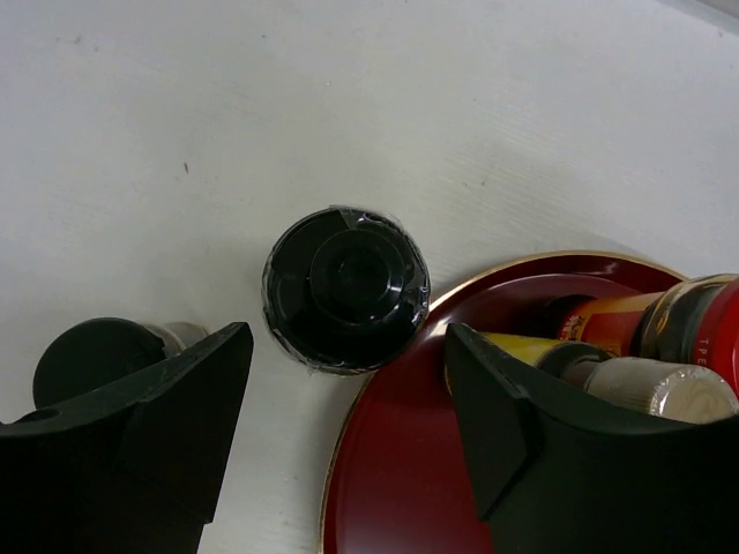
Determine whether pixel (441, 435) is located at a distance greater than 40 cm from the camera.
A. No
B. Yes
A.
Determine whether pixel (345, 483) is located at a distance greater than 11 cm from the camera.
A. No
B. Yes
B.
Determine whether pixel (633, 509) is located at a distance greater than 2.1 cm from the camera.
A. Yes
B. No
A.
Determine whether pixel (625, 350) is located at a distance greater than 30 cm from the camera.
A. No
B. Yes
A.
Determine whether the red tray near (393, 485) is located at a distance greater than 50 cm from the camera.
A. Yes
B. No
B.
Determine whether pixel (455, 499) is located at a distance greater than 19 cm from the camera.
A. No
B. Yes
B.
